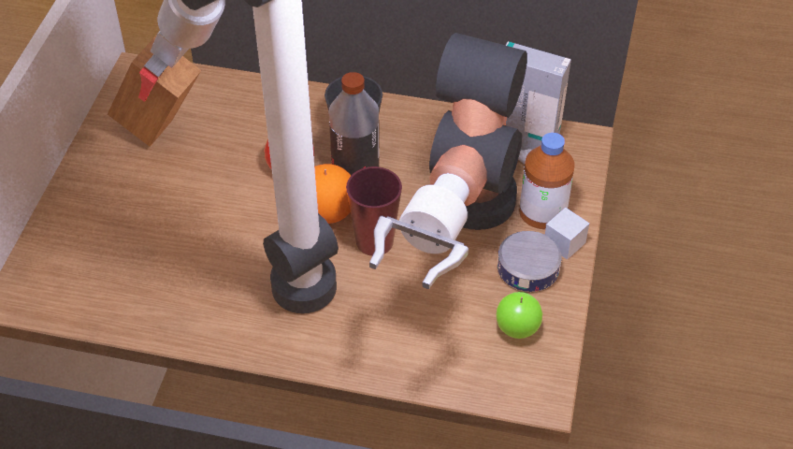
The z-distance from the camera to the block at x=158, y=99 is 166 cm.
The cup at x=373, y=193 sits 164 cm from the camera.
From the viewpoint of this photo, the spot at pixel x=26, y=148 is 165 cm away.
The estimated distance from the block at x=158, y=99 to the bottle at x=546, y=181 is 55 cm.
Of the spot at pixel x=495, y=448 and the bottle at x=546, y=181, the one farther from the camera is the spot at pixel x=495, y=448.
